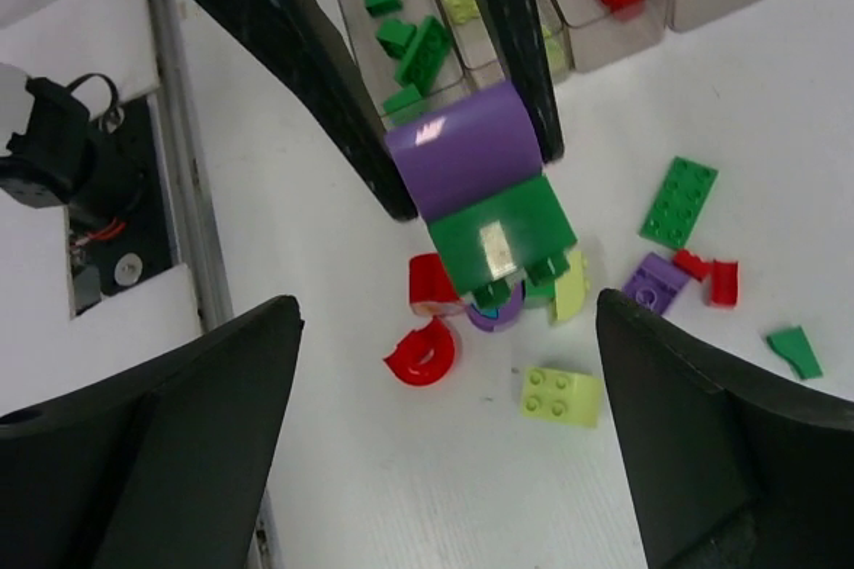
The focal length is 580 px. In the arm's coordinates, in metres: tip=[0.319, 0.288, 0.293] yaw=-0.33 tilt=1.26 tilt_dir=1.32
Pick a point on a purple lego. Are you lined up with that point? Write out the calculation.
Purple lego: at (462, 148)
Where the gripper would land if it went straight down: (544, 393)
Gap right in the image ≈ 0.011 m (measured in the arm's xy plane; from this camera angle, the point appears left of the landing spot)
Gap up in the image ≈ 0.028 m
Image right, in the arm's axes = (cos(yaw), sin(yaw)) = (cos(-0.33), sin(-0.33)) = (0.946, -0.324)
Image up, in the arm's axes = (-sin(yaw), cos(yaw)) = (0.324, 0.946)
Move = gap right × image right + gap up × image up = 0.011 × (0.946, -0.324) + 0.028 × (0.324, 0.946) = (0.019, 0.023) m
Target = tip + move = (0.319, 0.288) + (0.019, 0.023) = (0.338, 0.311) m
Length of the move = √(0.019² + 0.023²) = 0.030 m
Lined up (within 0.02 m)? 0.030 ≥ 0.02, so no
